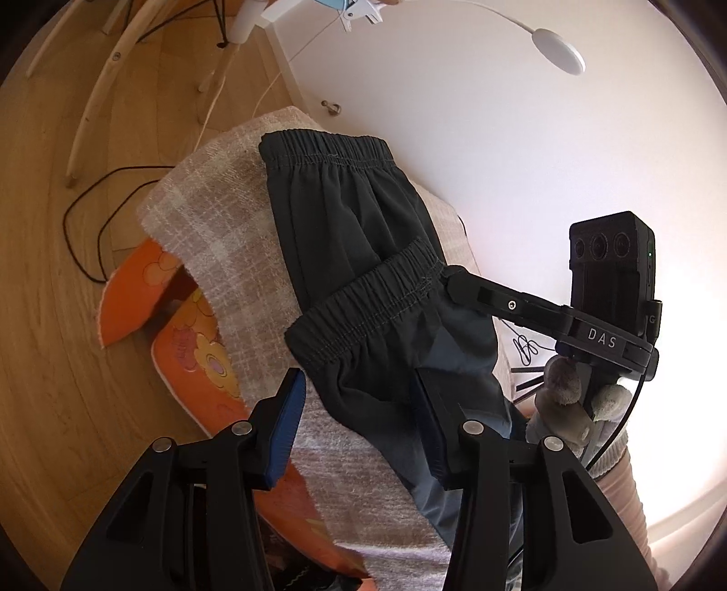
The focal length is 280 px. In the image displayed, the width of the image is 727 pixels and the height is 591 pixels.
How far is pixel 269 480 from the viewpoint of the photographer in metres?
0.061

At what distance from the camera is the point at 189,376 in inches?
9.70

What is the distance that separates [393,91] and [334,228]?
81.6 centimetres

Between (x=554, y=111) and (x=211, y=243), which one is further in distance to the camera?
(x=554, y=111)

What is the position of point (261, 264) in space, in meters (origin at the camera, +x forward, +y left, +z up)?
(0.154, 0.057, 0.021)

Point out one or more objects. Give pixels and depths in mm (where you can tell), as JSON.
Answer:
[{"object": "pink-beige checked blanket", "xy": [214, 255], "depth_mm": 159}, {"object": "orange flowered sheet", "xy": [136, 291]}]

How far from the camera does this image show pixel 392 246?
14.8 centimetres

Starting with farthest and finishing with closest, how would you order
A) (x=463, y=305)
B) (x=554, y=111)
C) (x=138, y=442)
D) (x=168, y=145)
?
(x=554, y=111)
(x=168, y=145)
(x=138, y=442)
(x=463, y=305)

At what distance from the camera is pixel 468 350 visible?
0.486ft

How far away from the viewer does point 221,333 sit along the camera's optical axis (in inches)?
6.96

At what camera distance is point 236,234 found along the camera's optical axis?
0.154 m

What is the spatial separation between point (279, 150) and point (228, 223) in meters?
0.056

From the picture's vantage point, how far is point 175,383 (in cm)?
27.6

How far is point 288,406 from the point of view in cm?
9.4

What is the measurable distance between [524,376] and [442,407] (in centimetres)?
68.0

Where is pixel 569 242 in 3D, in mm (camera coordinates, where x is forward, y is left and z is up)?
(567, -539, 153)

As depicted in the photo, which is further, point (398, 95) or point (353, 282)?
point (398, 95)

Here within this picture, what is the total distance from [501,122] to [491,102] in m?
0.065
